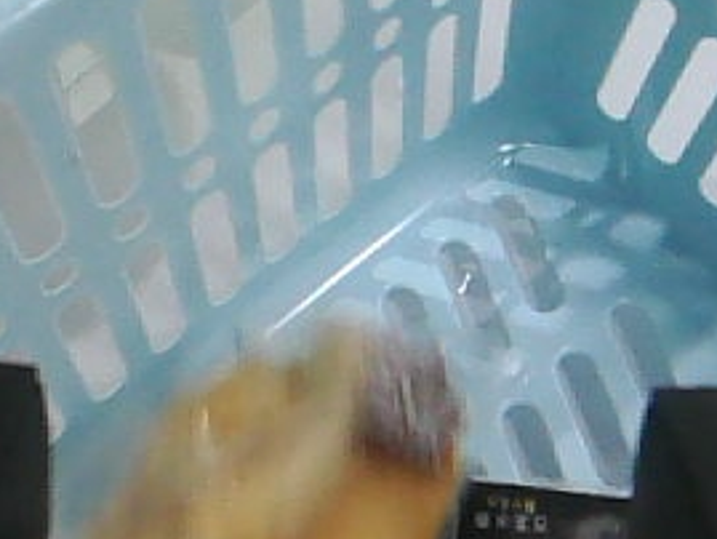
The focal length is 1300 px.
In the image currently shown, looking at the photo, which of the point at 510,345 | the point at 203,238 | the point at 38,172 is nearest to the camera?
the point at 38,172

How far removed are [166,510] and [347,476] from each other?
0.044 meters

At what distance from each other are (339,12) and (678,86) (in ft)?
0.346

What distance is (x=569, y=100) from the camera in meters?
0.382

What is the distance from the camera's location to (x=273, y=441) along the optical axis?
1.003 ft

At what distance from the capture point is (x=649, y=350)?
1.221ft

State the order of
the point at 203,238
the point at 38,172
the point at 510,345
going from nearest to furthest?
the point at 38,172
the point at 203,238
the point at 510,345

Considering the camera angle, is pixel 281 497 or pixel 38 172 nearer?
pixel 38 172

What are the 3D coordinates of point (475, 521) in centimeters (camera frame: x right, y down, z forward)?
(2.9, 6.2, 33.0)

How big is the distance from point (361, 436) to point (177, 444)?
0.045 meters

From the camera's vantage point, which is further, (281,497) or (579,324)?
(579,324)

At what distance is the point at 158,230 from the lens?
0.999 feet

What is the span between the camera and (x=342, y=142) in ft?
1.115

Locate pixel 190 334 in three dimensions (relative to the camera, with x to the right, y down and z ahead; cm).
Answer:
(-4.5, 1.8, 35.7)

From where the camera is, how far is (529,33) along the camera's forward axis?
1.185 feet

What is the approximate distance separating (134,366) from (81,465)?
0.096ft

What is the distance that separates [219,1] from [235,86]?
0.030 metres

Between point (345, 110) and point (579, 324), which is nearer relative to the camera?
point (345, 110)

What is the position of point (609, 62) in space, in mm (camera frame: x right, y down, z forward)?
(70, -57, 360)

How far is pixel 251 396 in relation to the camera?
30.8cm

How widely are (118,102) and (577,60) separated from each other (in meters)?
0.156

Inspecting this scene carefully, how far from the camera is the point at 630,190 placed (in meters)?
0.389

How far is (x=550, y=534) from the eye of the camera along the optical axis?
32.8cm
